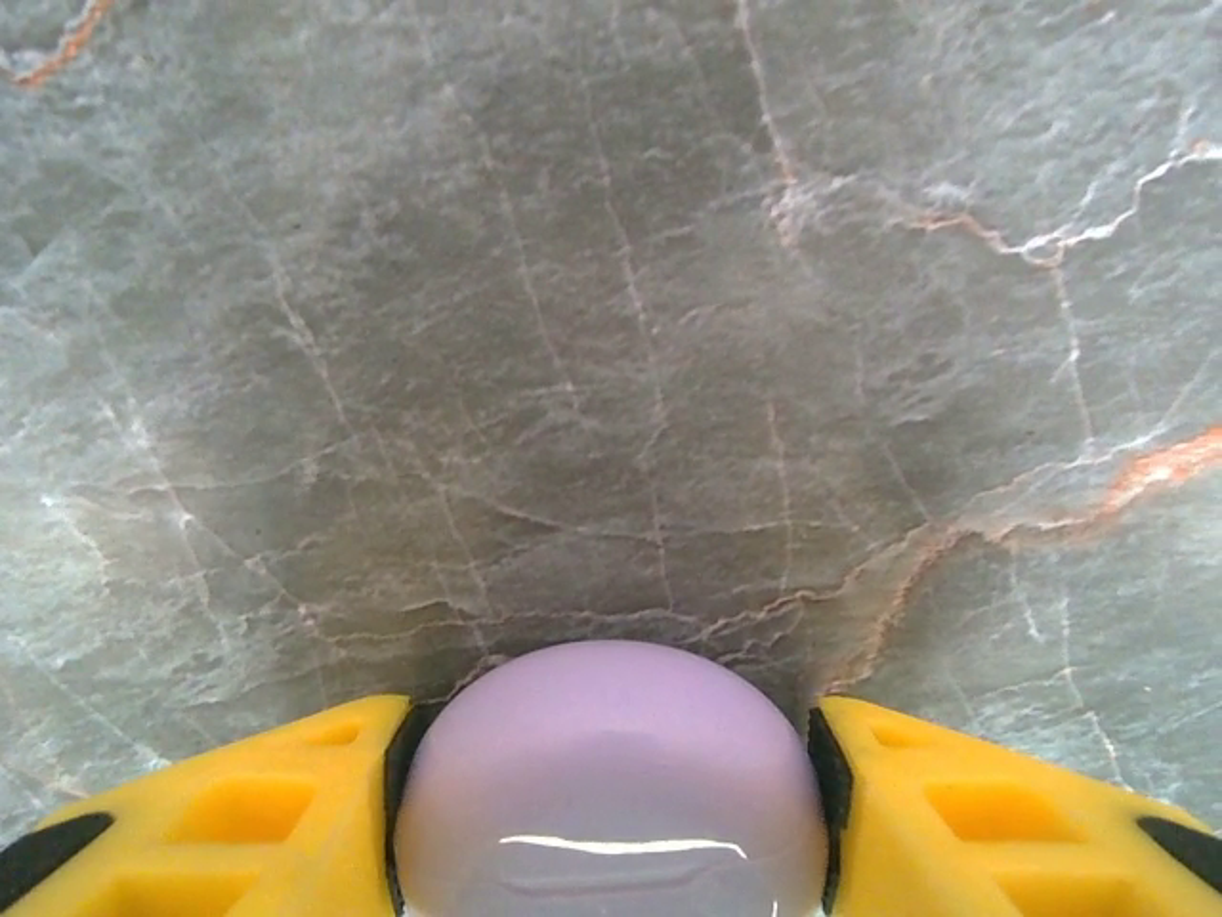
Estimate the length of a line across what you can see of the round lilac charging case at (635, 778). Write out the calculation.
Actual size: about 4.4 cm
Opposite edges: (407, 778), (816, 778)
Apparent size = 816 - 407 = 409 px
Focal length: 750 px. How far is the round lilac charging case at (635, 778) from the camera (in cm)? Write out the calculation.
Depth = focal length * actual size / apparent size = 750 * 4.4 / 409 = 8.1 cm
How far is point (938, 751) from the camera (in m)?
0.075
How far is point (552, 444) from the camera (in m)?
0.081
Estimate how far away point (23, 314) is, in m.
0.075
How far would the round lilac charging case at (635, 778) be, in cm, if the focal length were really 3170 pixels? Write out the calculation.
Depth = focal length * actual size / apparent size = 3170 * 4.4 / 409 = 34.1 cm
